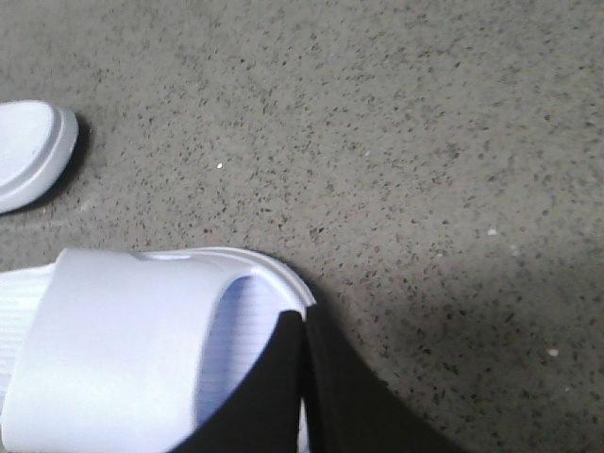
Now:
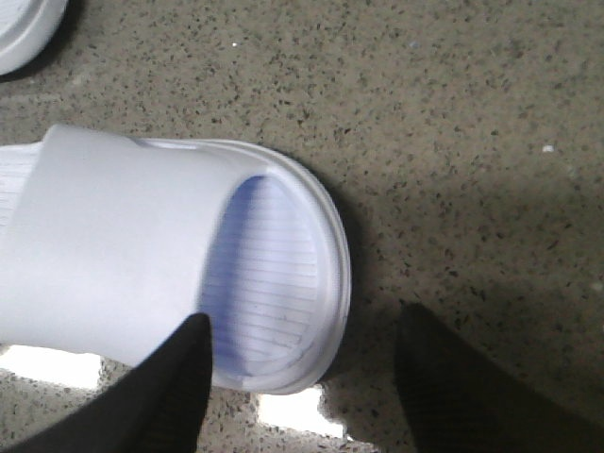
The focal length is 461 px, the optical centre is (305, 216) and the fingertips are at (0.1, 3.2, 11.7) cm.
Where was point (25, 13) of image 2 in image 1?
[39, 155]
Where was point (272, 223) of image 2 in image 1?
[260, 318]
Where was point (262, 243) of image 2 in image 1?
[253, 338]
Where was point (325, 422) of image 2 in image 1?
out of view
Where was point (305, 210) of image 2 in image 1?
[288, 304]
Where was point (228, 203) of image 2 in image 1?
[219, 303]
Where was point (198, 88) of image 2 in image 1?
[191, 204]
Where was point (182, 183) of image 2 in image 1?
[178, 290]
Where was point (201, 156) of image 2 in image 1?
[193, 264]
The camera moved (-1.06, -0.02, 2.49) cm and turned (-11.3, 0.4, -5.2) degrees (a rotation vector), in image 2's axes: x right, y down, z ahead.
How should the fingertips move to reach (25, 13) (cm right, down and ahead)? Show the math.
Match in image 1: (39, 155)
Lens distortion: small
Without the rotation = (39, 155) rotated by (11.3, -0.4, 5.2) degrees = (32, 32)
Shift in y = 32 - 13 = 19 px
Pixels from centre = 32 - 216 = -184 px
Depth = (focal length * move down - pixels from centre * move ahead) / shift = (461 * (-0.02) - (-184) * 2.49) / 19 = (-9.22 - (-458.16)) / 19 = 448.94 / 19 = 23.6 cm
Right of the camera: about -14.2 cm
Down from the camera: about -10.3 cm
From the fingertips = (right, down, depth) - fingertips = (-14.2, -10.3, 23.6) - (0.1, 3.2, 11.7) = (-14.3, -13.5, 11.9) cm
Would closing now pinch that exact spot? no
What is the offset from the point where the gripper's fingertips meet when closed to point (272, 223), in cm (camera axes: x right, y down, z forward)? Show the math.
Match in image 1: (260, 318)
Lens distortion: small
Without the rotation = (260, 318) rotated by (11.3, -0.4, 5.2) degrees = (253, 221)
Shift in x = 253 - 272 = -19 px
Pixels from centre = 253 - 305 = -52 px
Depth = (focal length * move right - pixels from centre * move ahead) / shift = (461 * (-1.06) - (-52) * 2.49) / (-19) = (-488.66 - (-129.48)) / (-19) = -359.18 / (-19) = 18.9 cm
Right of the camera = (x - centre x) * depth / focal length = (272 - 305) * 18.9 / 461 = -1.4 cm
Down from the camera = (y - centre y) * depth / focal length = (223 - 216) * 18.9 / 461 = 0.3 cm
From the fingertips = (right, down, depth) - fingertips = (-1.4, 0.3, 18.9) - (0.1, 3.2, 11.7) = (-1.5, -2.9, 7.2) cm
Would closing now pinch that exact spot? no
